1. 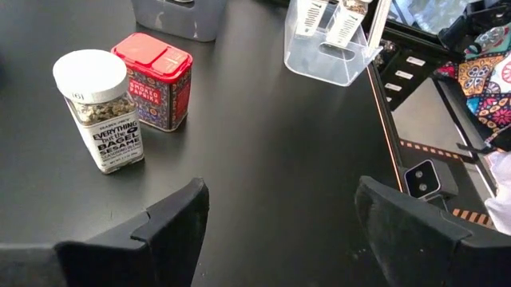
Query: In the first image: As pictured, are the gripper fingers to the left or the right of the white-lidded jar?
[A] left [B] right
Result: B
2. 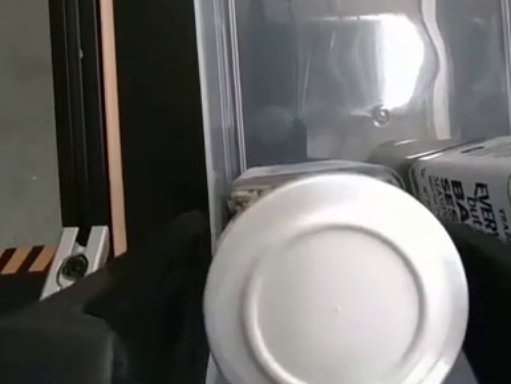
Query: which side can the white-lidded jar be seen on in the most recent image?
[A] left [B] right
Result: B
